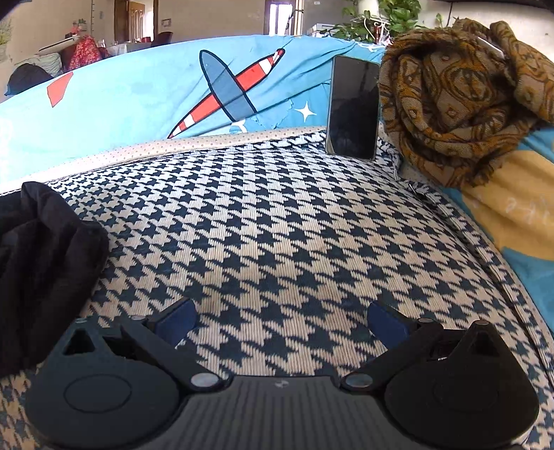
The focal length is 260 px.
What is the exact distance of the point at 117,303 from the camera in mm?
154

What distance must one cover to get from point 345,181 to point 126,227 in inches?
9.23

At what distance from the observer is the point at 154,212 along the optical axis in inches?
9.23

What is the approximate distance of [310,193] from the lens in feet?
0.862

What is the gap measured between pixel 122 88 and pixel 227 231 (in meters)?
0.315

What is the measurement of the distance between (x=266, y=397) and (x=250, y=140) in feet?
1.182

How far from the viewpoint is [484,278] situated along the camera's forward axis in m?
0.177

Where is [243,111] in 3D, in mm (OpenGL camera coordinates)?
(-50, 170, -368)

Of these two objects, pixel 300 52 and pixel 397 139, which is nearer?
pixel 397 139

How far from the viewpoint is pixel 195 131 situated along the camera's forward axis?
1.203 feet

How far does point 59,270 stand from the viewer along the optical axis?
0.139 meters

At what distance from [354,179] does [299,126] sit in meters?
0.149

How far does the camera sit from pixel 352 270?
18.3 cm

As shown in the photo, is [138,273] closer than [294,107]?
Yes

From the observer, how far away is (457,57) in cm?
14.2

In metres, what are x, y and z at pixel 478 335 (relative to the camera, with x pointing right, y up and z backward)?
(0.070, -0.037, -0.065)
